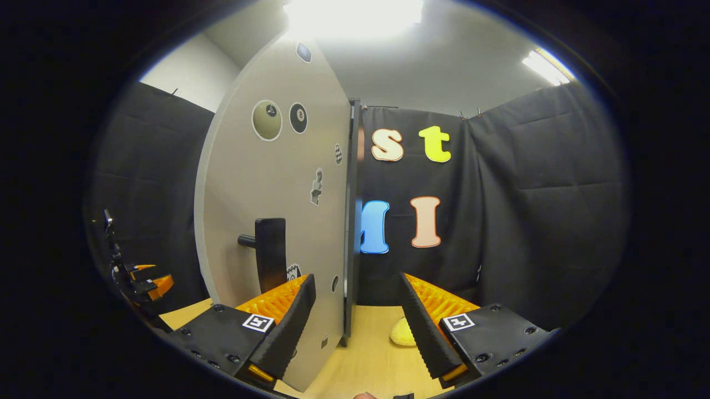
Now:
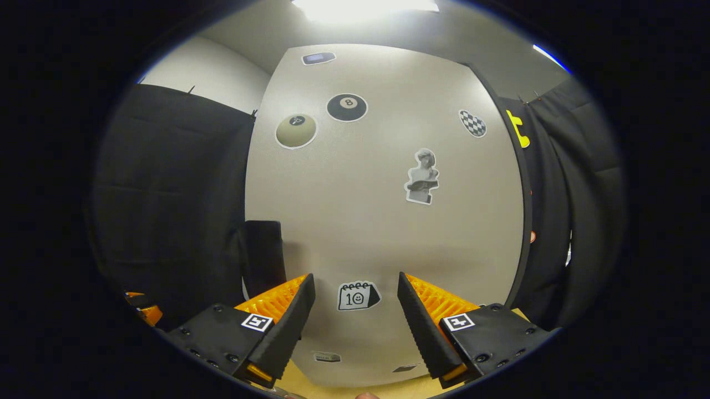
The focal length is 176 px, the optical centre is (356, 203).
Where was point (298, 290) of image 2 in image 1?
on the gripper
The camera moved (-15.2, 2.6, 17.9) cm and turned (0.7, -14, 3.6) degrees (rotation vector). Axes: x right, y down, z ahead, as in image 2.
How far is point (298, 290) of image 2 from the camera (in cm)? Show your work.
Match in image 1: it moves with the camera, so can't triangulate
Depth ≈ 11.2 cm
